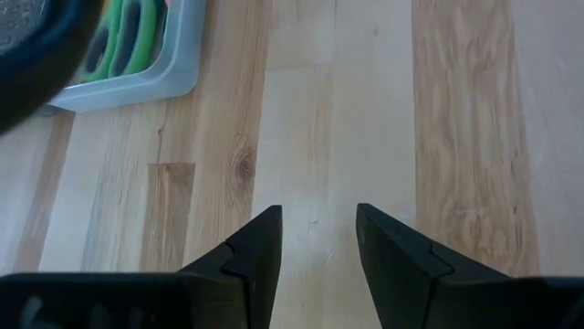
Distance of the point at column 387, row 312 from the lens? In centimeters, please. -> 8.0 centimeters
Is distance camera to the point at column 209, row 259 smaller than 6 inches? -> yes
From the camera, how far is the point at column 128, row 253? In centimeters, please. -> 19.4 centimeters
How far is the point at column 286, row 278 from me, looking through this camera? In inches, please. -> 6.1 inches
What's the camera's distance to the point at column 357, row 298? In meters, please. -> 0.141 meters
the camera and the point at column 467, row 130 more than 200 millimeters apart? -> no
